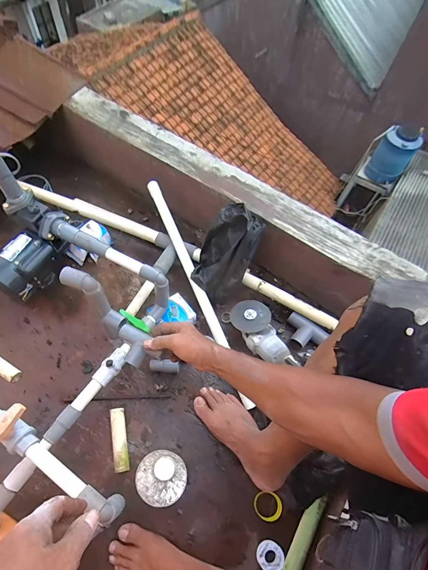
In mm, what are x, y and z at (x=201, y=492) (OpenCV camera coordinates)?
(-27, 464, 586)

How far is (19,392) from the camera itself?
655mm

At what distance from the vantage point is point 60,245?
75.9 centimetres

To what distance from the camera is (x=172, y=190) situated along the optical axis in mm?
911

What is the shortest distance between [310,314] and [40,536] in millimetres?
701

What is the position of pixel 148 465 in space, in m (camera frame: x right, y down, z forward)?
(-0.130, 0.364, 0.531)

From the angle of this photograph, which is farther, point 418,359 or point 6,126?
point 6,126

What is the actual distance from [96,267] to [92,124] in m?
0.423

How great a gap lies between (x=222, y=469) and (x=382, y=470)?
404 millimetres

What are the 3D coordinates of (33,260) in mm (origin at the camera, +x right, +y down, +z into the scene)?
(-441, -52, 703)

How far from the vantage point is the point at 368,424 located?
33.7 cm

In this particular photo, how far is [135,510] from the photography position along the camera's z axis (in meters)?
0.552

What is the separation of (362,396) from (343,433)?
50 millimetres

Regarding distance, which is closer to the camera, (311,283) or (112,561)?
(112,561)

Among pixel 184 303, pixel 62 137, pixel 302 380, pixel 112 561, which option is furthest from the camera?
pixel 62 137

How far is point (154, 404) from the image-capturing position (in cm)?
67.1

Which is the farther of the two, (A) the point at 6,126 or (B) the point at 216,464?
(A) the point at 6,126

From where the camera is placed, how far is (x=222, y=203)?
85.3cm

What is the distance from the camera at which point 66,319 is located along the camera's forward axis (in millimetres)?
776

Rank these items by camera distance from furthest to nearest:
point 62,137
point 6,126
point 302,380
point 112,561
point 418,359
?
point 62,137
point 6,126
point 112,561
point 302,380
point 418,359

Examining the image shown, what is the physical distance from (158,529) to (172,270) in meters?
0.637

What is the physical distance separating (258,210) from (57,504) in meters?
0.718

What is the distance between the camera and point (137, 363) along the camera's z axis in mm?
539
